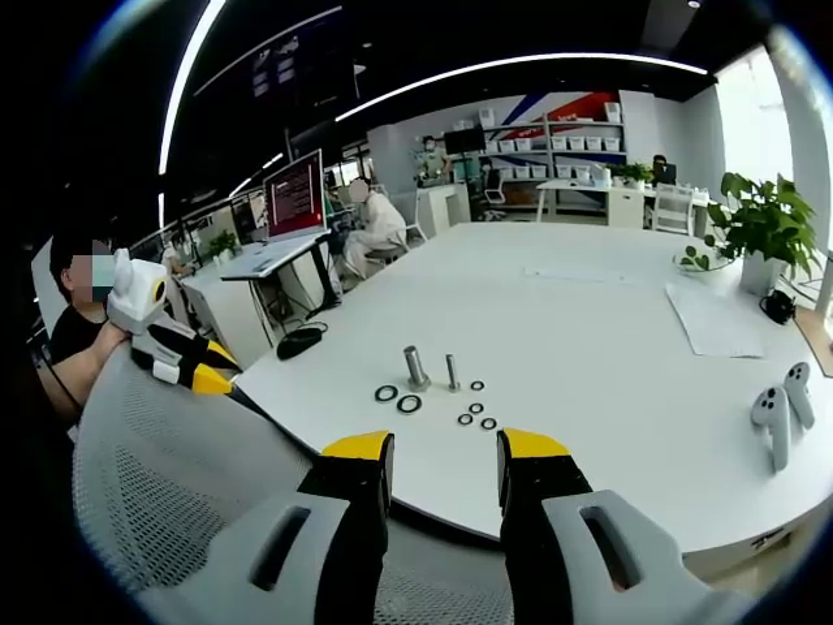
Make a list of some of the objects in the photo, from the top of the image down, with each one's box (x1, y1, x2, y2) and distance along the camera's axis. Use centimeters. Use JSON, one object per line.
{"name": "white storage bin", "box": [567, 135, 584, 151], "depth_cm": 376.2}
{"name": "white storage bin", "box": [586, 137, 601, 151], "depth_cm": 356.6}
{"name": "computer monitor", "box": [264, 150, 327, 241], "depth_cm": 74.3}

